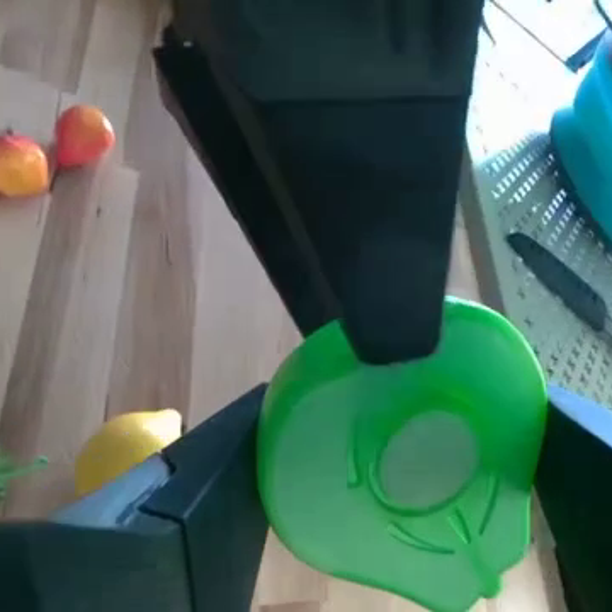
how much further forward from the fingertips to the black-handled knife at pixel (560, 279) 19 cm
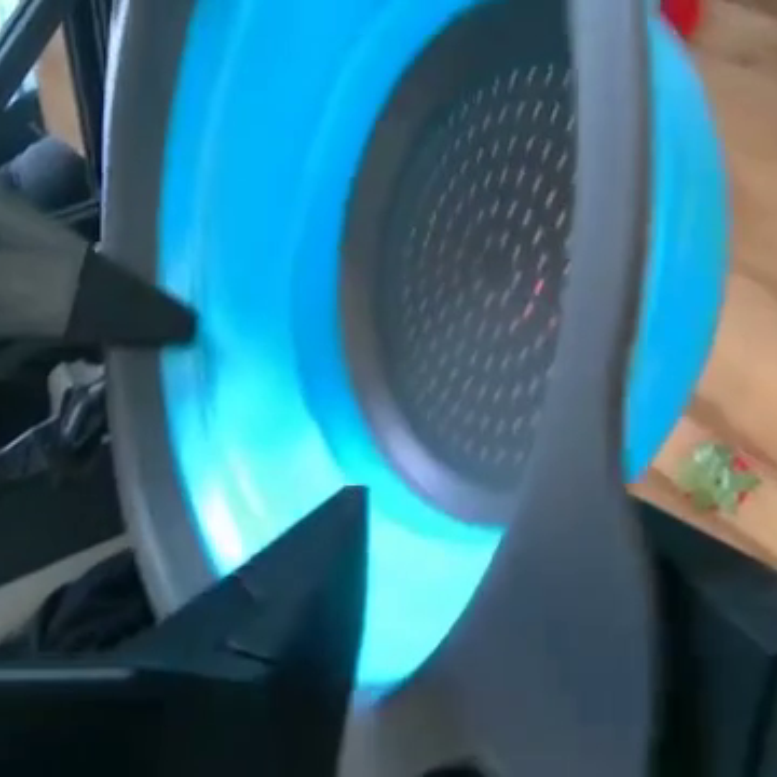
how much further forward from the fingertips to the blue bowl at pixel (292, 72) 10 cm
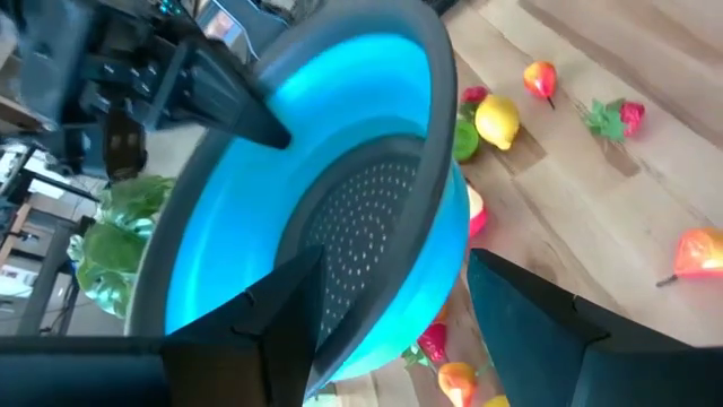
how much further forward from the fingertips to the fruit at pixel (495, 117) 28 cm
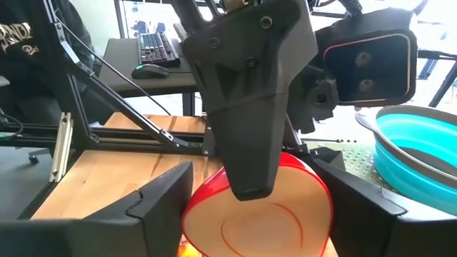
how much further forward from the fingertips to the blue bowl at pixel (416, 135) 28 cm
